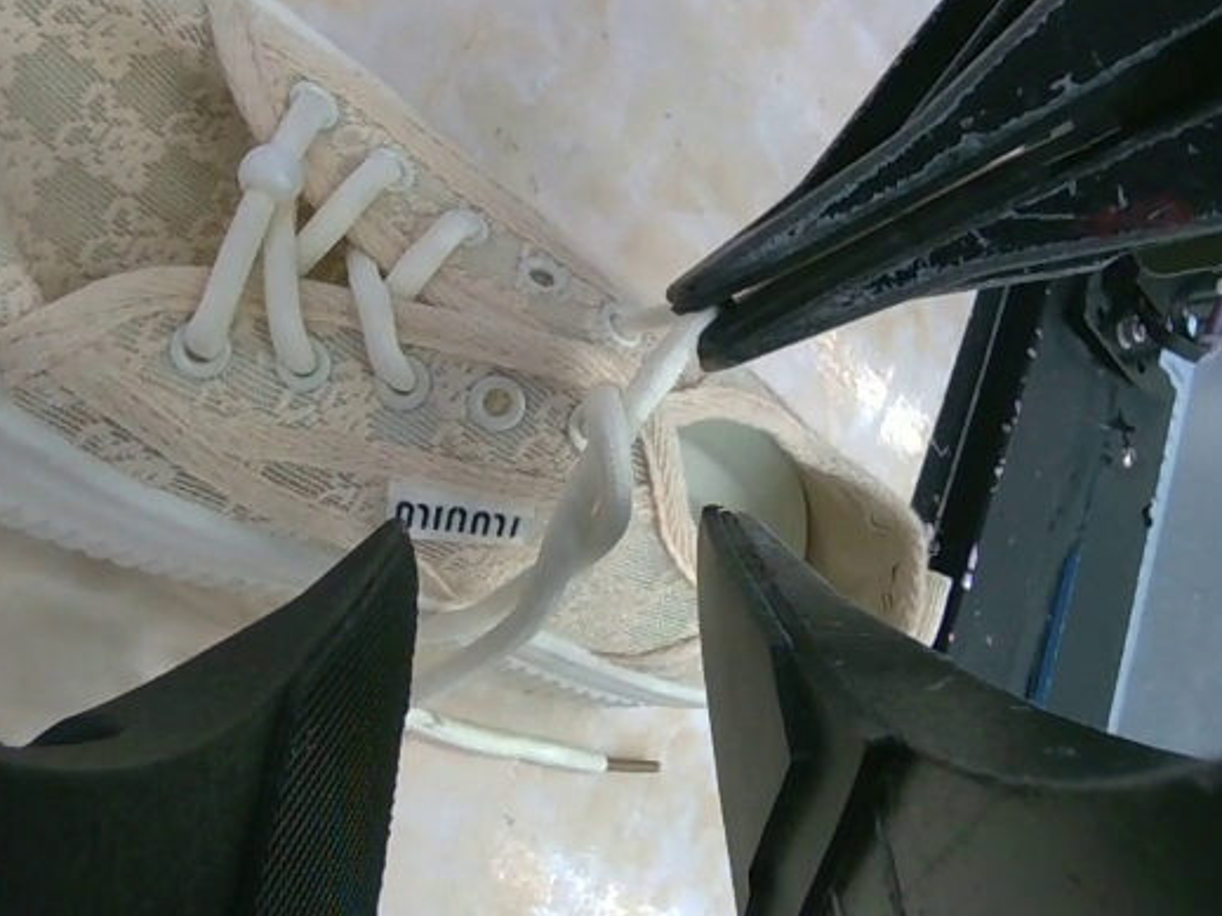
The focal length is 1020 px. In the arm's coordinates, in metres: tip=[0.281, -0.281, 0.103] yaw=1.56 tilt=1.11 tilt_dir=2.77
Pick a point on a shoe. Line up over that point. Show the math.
Shoe: pixel (78, 231)
Where the gripper would land: (570, 539)
Gap right in the picture ≈ -0.061 m
Gap up in the picture ≈ 0.045 m
Picture right, in the arm's axes = (cos(yaw), sin(yaw)) = (cos(1.56), sin(1.56)) = (0.011, 1.000)
Picture up, in the arm's axes = (-sin(yaw), cos(yaw)) = (-1.000, 0.011)
Move = gap right × picture right + gap up × picture up = -0.061 × (0.011, 1.000) + 0.045 × (-1.000, 0.011) = (-0.046, -0.061) m
Target = tip + move = (0.281, -0.281) + (-0.046, -0.061) = (0.235, -0.342) m
Distance to move = √((-0.046)² + (-0.061)²) = 0.076 m
Lined up before the move (within 0.02 m)? 0.076 ≥ 0.02, so no
